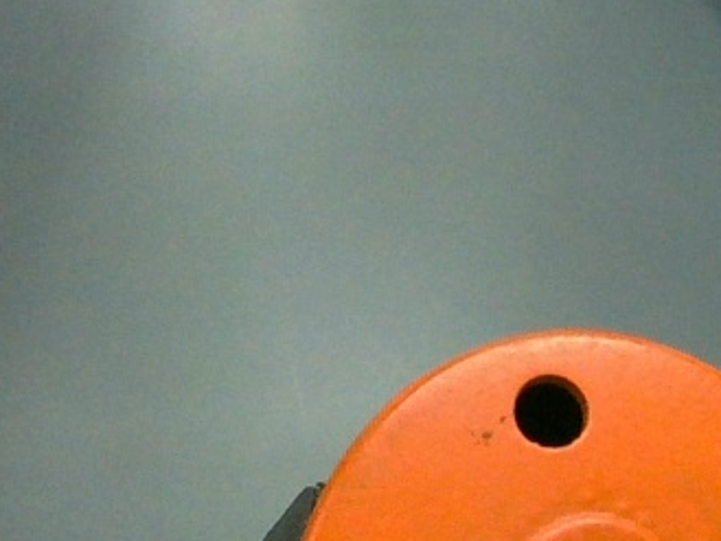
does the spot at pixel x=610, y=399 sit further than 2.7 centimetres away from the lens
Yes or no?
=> Yes
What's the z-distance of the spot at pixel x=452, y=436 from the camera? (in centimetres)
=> Roughly 6.8 centimetres.
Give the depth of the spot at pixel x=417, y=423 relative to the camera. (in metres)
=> Close to 0.069 metres.
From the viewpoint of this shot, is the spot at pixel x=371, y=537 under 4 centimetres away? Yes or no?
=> No
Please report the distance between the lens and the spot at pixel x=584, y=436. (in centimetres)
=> About 6.6 centimetres.
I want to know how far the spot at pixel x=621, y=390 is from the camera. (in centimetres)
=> About 6.7 centimetres from the camera.
